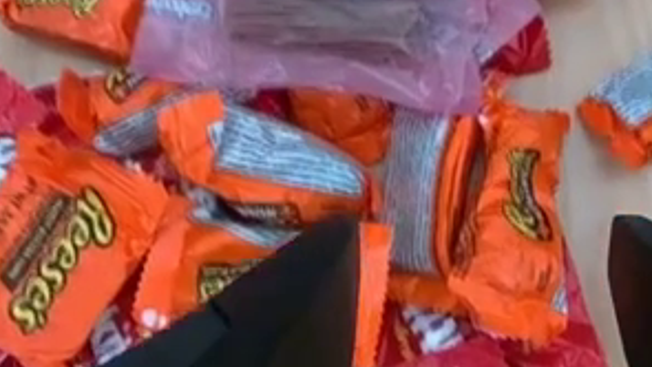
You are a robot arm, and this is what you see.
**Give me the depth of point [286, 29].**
Approx. 22.9 cm.

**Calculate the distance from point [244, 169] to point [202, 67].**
Approx. 3.5 cm.

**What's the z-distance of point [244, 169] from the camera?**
Approx. 22.7 cm.

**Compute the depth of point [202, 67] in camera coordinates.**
Approx. 23.1 cm.

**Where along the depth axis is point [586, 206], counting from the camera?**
Approx. 23.3 cm.

